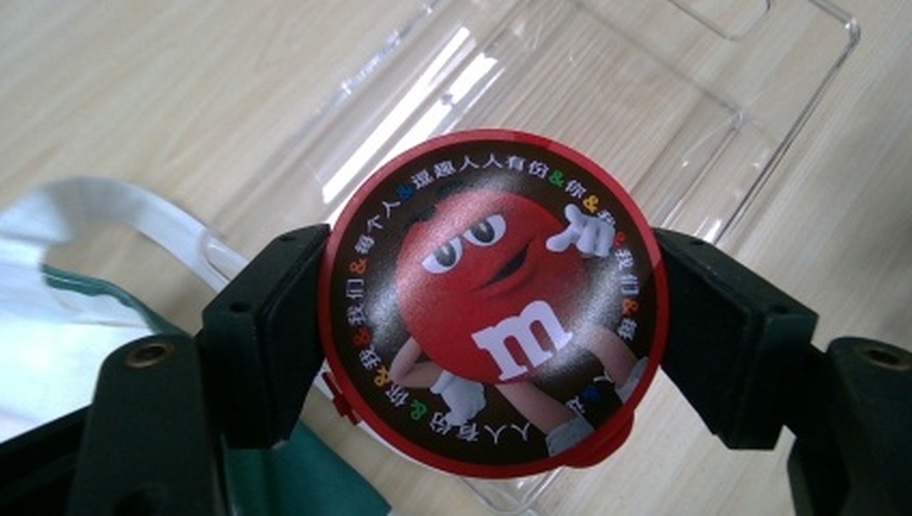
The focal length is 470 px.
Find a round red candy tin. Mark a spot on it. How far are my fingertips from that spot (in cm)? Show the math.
Where the fingertips would meet: pixel (497, 266), depth ≈ 11.2 cm
Round red candy tin: pixel (495, 291), depth ≈ 8.0 cm
Ahead = object depth − fingertip depth = 8.0 − 11.2 = -3.2 cm
Right of the fingertips ≈ -0.3 cm
Down from the fingertips ≈ 0.4 cm
Straight-line distance = √(ahead² + right² + down²) = √((-3.2)² + (-0.3)² + 0.4²) = 3.2 cm
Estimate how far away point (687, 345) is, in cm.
8.3
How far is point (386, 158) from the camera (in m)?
0.27
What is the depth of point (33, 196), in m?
0.19
